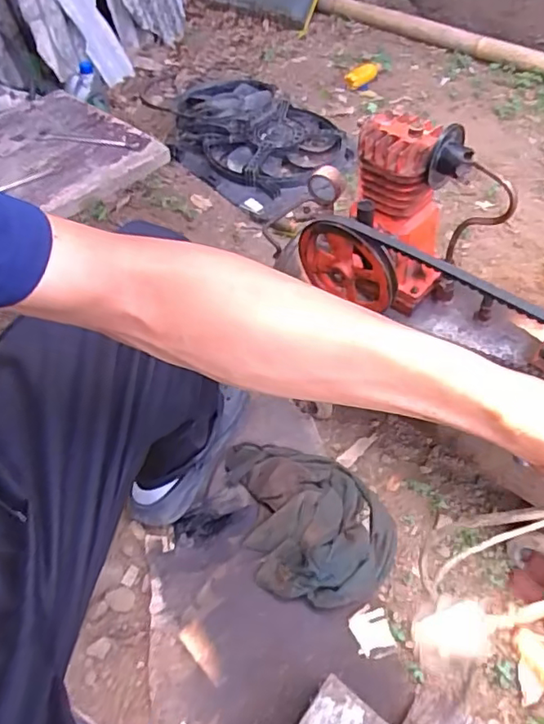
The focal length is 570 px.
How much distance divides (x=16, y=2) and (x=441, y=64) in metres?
1.450

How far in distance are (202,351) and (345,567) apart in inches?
22.97

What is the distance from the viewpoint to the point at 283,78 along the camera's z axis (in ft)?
6.250

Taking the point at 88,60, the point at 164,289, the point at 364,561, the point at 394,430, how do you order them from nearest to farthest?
1. the point at 164,289
2. the point at 364,561
3. the point at 394,430
4. the point at 88,60

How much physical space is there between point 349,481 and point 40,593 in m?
0.575

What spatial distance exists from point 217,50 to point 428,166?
168.1 centimetres

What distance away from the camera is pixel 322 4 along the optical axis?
2.163 meters

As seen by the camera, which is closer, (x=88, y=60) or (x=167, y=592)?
(x=167, y=592)

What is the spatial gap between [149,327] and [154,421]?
0.227m

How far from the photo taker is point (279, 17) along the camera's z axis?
2.090 metres

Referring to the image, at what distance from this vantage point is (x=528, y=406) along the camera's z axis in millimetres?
270

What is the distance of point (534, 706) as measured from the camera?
0.758 metres

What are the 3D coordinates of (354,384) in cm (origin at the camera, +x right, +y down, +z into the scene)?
(4.5, 1.1, 30.8)

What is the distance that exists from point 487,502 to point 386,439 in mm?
192

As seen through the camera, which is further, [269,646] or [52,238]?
[269,646]

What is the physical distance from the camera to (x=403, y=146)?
645mm

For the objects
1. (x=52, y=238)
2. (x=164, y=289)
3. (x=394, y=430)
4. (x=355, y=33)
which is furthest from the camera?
(x=355, y=33)

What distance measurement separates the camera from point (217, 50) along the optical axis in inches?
78.63

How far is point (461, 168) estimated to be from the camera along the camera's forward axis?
0.638 meters

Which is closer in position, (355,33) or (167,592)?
(167,592)

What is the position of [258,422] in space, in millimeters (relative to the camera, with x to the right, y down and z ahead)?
(-20, 104, 1050)

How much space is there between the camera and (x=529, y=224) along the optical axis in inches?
54.97

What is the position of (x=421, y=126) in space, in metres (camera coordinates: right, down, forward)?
(0.185, -0.292, 0.658)
